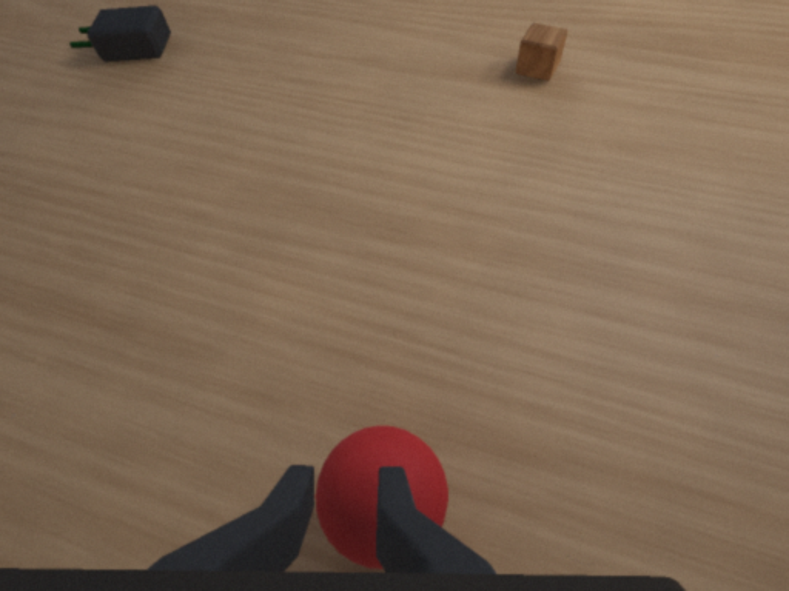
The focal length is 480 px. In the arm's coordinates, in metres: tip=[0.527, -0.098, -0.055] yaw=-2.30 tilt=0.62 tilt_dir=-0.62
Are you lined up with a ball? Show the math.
Ball: pixel (358, 487)
Spot straight below the gripper: (350, 495)
Offset right in the image ≈ 0.002 m
Offset up in the image ≈ 0.002 m
Image right, in the arm's axes = (cos(yaw), sin(yaw)) = (cos(-2.30), sin(-2.30)) = (-0.666, -0.746)
Image up, in the arm's axes = (-sin(yaw), cos(yaw)) = (0.746, -0.666)
Move = offset right × image right + offset up × image up = 0.002 × (-0.666, -0.746) + 0.002 × (0.746, -0.666) = (0.000, -0.003) m
Target = tip + move = (0.527, -0.098) + (0.000, -0.003) = (0.527, -0.101) m
Distance to move = √(0.000² + (-0.003)²) = 0.003 m
Lined up (within 0.02 m)? 0.003 < 0.02, so yes
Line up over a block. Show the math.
Block: pixel (541, 51)
Spot straight below the gripper: (350, 495)
Offset right in the image ≈ 0.098 m
Offset up in the image ≈ 0.255 m
Image right, in the arm's axes = (cos(yaw), sin(yaw)) = (cos(-2.30), sin(-2.30)) = (-0.666, -0.746)
Image up, in the arm's axes = (-sin(yaw), cos(yaw)) = (0.746, -0.666)
Move = offset right × image right + offset up × image up = 0.098 × (-0.666, -0.746) + 0.255 × (0.746, -0.666) = (0.125, -0.243) m
Target = tip + move = (0.527, -0.098) + (0.125, -0.243) = (0.652, -0.341) m
Distance to move = √(0.125² + (-0.243)²) = 0.273 m
Lined up to begin with (within 0.02 m)? 0.273 ≥ 0.02, so no
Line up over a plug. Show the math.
Plug: pixel (127, 34)
Spot straight below the gripper: (350, 495)
Offset right in the image ≈ -0.173 m
Offset up in the image ≈ 0.296 m
Image right, in the arm's axes = (cos(yaw), sin(yaw)) = (cos(-2.30), sin(-2.30)) = (-0.666, -0.746)
Image up, in the arm's axes = (-sin(yaw), cos(yaw)) = (0.746, -0.666)
Move = offset right × image right + offset up × image up = -0.173 × (-0.666, -0.746) + 0.296 × (0.746, -0.666) = (0.336, -0.068) m
Target = tip + move = (0.527, -0.098) + (0.336, -0.068) = (0.863, -0.166) m
Distance to move = √(0.336² + (-0.068)²) = 0.343 m
Lined up to begin with (within 0.02 m)? 0.343 ≥ 0.02, so no
